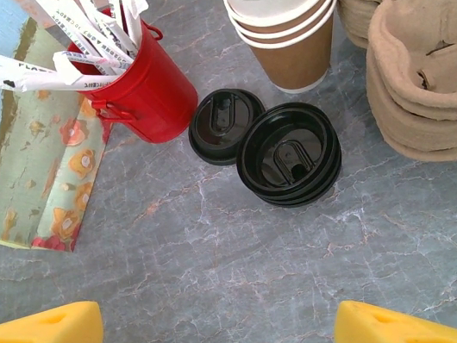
**Question:** Quick one: depth of the lid at [225, 115]? A rough figure will do. Use a full sentence.
**Answer:** The camera depth at the lid at [225, 115] is 362 mm.

**Question:** For alignment with the red cup at [153, 99], what lateral step should the arm take? A rough figure will do. Use a full sentence.
**Answer:** To be in line with the red cup at [153, 99], the fingertips should slide 64 mm left.

**Question:** The red cup at [153, 99] is how far from the camera? A rough figure will do. Use a full sentence.
**Answer:** The range from the camera to the red cup at [153, 99] is 335 mm.

**Question:** My fingers vs the lid at [225, 115]: how far apart, left to right? A rough figure will do. Use a full sentence.
**Answer:** Centering the tool tip on the lid at [225, 115] calls for a sideways translation of 9 mm right.

